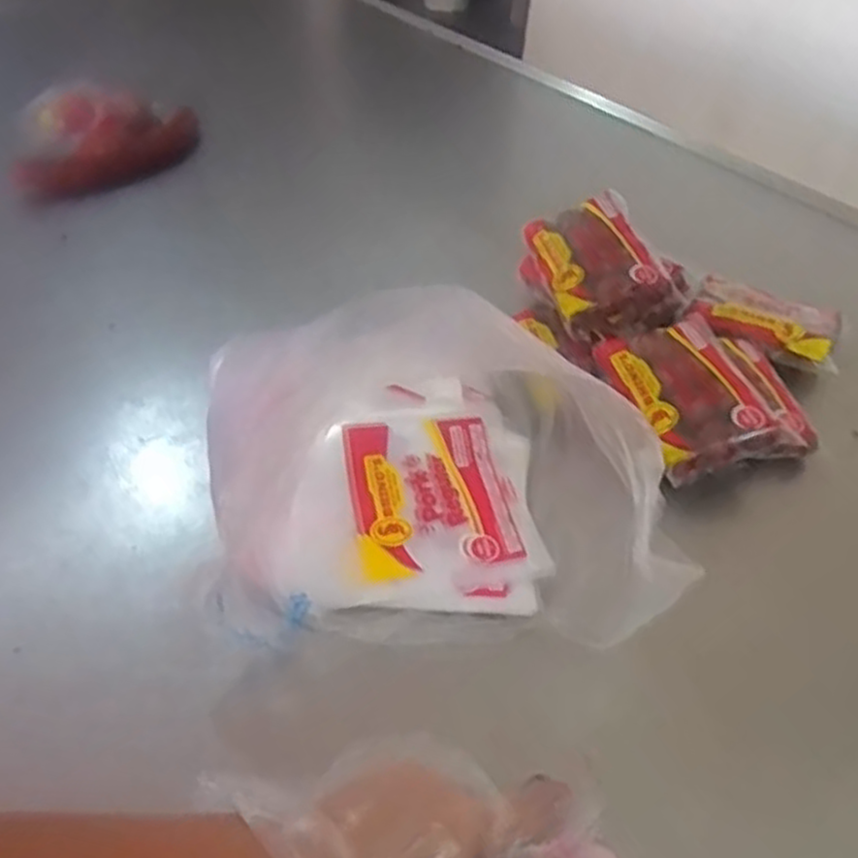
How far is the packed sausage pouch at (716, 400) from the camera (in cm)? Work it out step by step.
Endpoints: (592, 349), (815, 449)
Actual size ≈ 19.9 cm
Apparent size = √((815 − 592)² + (449 − 349)²) = 244 px
Focal length ≈ 770 px
Depth = focal length × actual size ÷ apparent size = 770 × 19.9 ÷ 244 = 62.8 cm
